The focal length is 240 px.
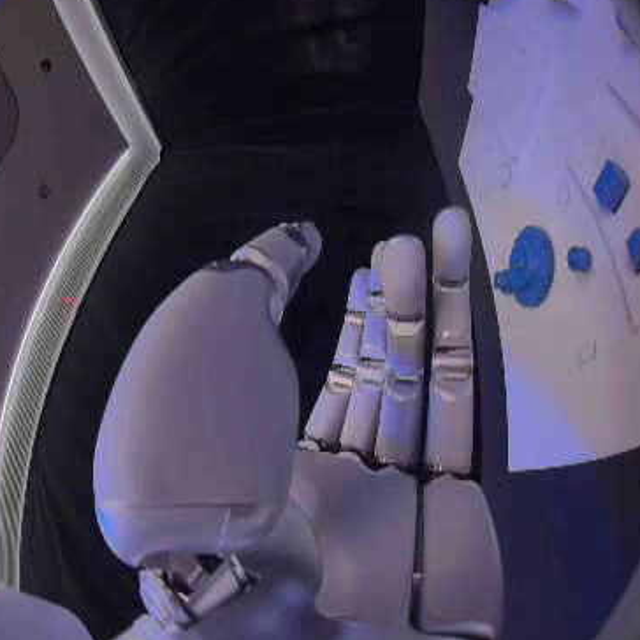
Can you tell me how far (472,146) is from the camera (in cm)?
29.6

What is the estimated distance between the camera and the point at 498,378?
25.1 cm

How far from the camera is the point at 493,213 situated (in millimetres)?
256

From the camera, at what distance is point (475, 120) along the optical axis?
0.268m
